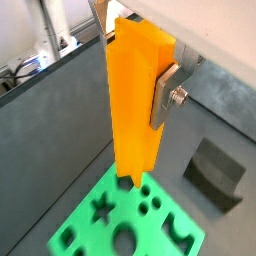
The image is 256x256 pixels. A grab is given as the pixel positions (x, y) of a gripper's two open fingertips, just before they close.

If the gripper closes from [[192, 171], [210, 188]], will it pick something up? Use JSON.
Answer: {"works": false, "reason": "too_narrow"}

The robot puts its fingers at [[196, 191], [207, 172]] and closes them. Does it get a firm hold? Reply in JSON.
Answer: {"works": true}

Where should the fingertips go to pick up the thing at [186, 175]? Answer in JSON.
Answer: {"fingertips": [[198, 193], [206, 172]]}

